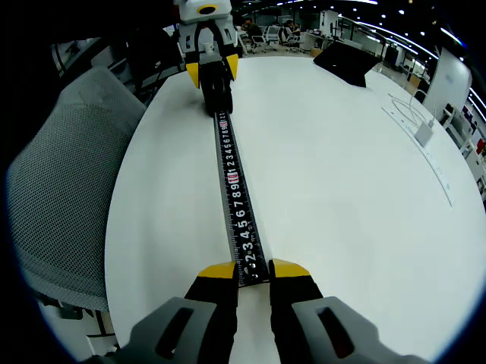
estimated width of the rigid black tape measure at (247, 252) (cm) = 2.6
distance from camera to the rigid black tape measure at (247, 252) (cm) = 12.1
